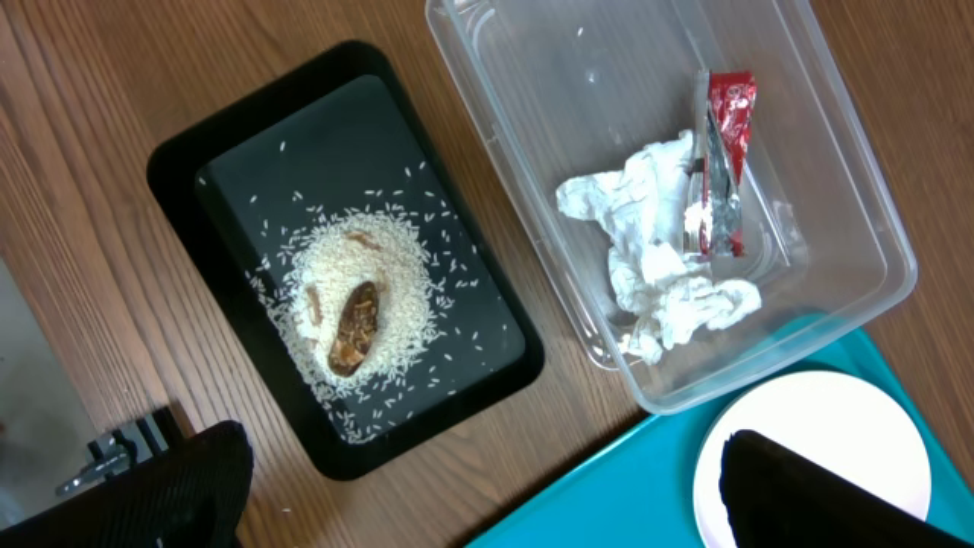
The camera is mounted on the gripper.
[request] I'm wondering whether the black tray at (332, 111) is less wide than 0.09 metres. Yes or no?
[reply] No
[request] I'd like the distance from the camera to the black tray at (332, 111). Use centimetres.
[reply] 36.8 centimetres
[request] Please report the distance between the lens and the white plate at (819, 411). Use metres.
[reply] 0.393 metres
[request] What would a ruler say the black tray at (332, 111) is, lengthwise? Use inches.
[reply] 11.1 inches
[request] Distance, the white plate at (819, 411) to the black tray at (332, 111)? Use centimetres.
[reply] 44.7 centimetres
